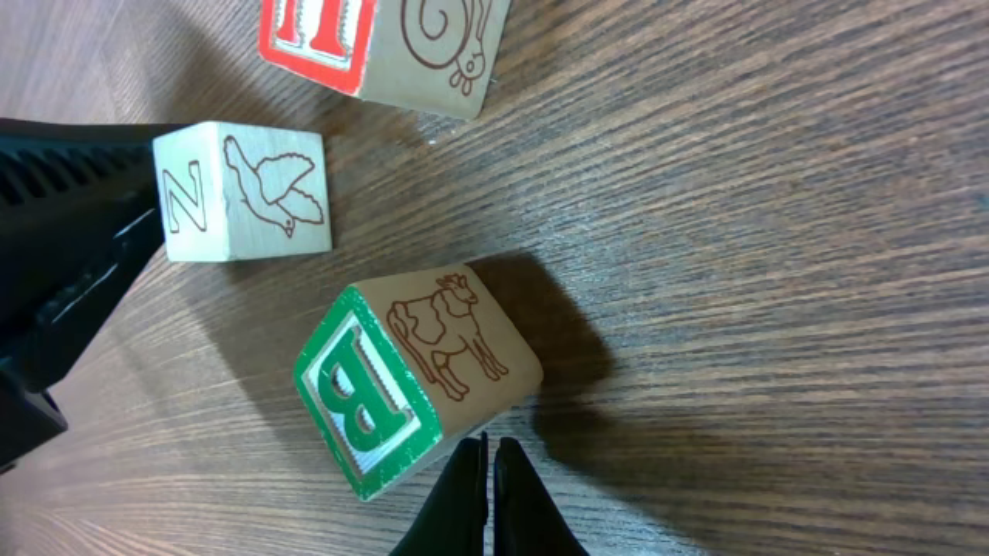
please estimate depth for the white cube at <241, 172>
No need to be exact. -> Approximately 0.11 m.
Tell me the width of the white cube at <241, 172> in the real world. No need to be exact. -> 0.04 m wide.
